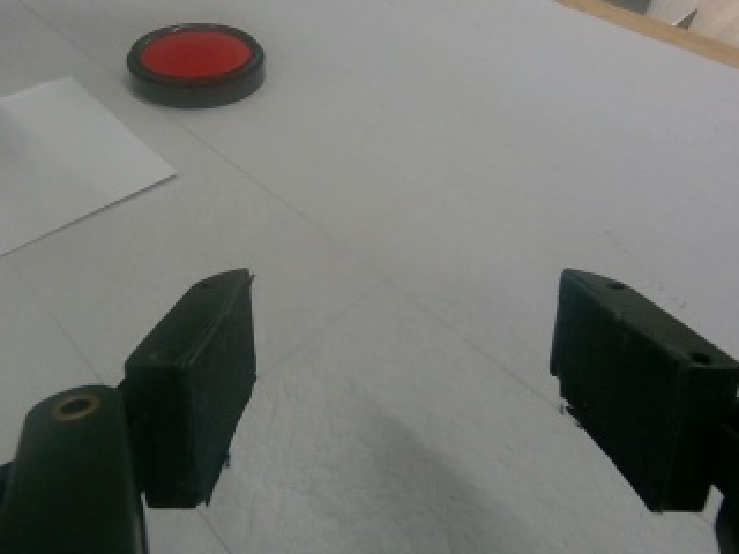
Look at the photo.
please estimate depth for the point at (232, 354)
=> It's about 83 millimeters away.
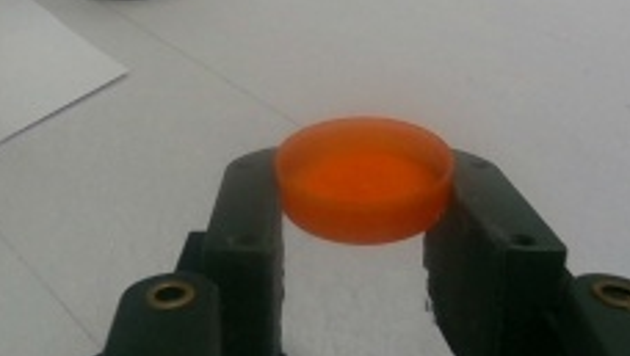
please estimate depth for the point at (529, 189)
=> It's about 184 millimeters away.
